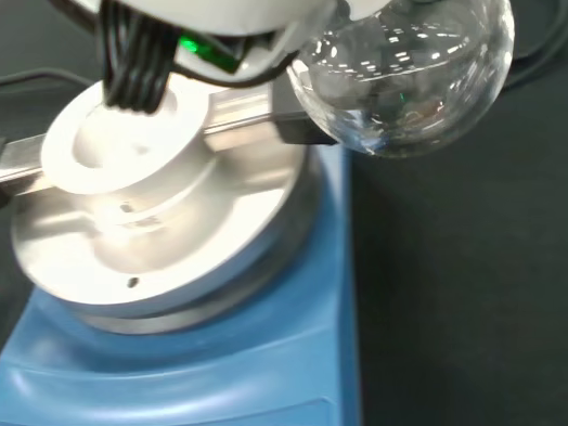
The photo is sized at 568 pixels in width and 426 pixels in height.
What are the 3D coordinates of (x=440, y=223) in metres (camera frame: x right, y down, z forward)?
(0.083, 0.006, 0.350)

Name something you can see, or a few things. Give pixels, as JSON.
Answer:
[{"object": "clear bulb", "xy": [405, 56]}]

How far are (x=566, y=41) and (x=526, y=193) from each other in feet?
0.398

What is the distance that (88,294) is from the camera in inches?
10.66

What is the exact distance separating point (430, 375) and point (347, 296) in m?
0.060

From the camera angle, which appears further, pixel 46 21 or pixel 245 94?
pixel 46 21

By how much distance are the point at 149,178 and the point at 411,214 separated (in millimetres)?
156

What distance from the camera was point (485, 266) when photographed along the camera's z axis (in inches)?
12.83

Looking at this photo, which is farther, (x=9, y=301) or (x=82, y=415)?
(x=9, y=301)

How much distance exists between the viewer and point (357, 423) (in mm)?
260

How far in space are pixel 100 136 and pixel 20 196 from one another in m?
0.055

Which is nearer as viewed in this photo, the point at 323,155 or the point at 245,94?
the point at 245,94

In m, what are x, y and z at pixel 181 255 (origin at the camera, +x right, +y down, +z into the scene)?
(-0.041, 0.017, 0.268)

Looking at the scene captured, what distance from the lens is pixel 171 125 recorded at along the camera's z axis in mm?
278

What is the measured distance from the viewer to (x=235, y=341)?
10.77 inches

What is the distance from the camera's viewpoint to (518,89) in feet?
1.290

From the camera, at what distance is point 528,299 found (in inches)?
12.12

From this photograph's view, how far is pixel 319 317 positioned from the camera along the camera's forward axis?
266 millimetres
